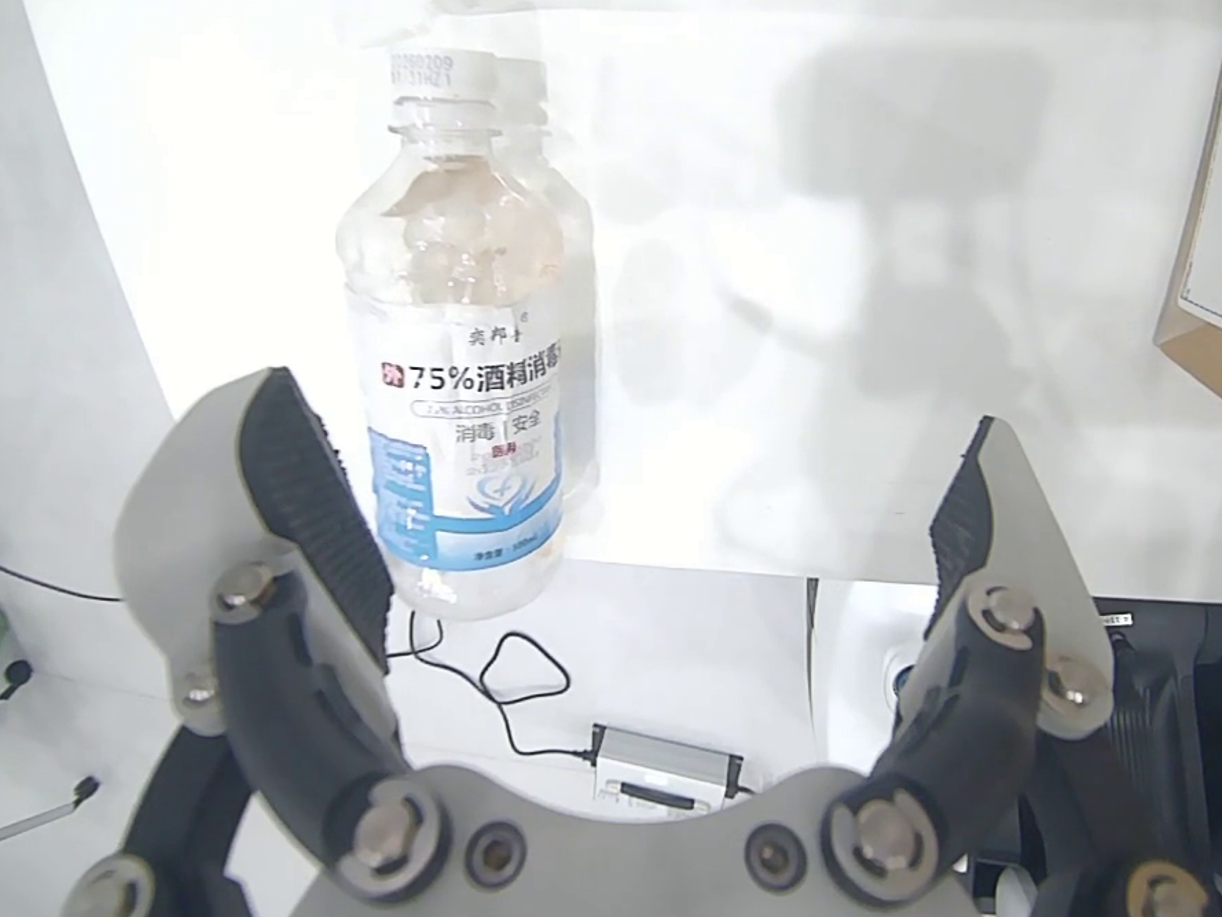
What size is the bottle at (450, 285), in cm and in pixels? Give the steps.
Real size: about 17.8 cm
Opposite edges: (450, 50), (450, 619)
Size in pixels = 619 - 50 = 569 px
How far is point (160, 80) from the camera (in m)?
0.23
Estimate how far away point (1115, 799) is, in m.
0.07
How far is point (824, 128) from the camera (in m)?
0.19
